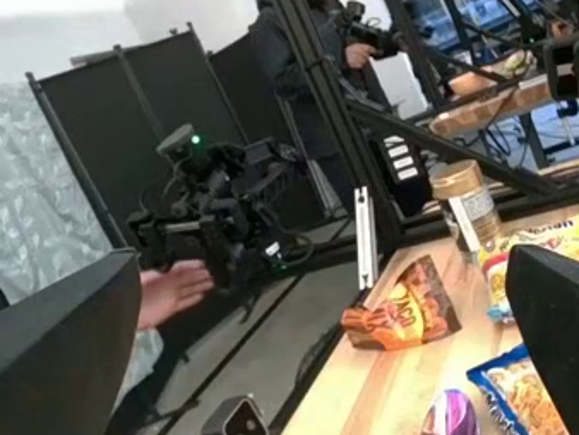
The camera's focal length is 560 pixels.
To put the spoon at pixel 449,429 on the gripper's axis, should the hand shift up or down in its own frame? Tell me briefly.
Go down.

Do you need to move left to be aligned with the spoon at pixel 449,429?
Nope

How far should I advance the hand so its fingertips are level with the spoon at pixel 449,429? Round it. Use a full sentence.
Ignoring sideways offset, the spoon at pixel 449,429 is ahead of the fingertips along the gripper's axis by 20 centimetres.

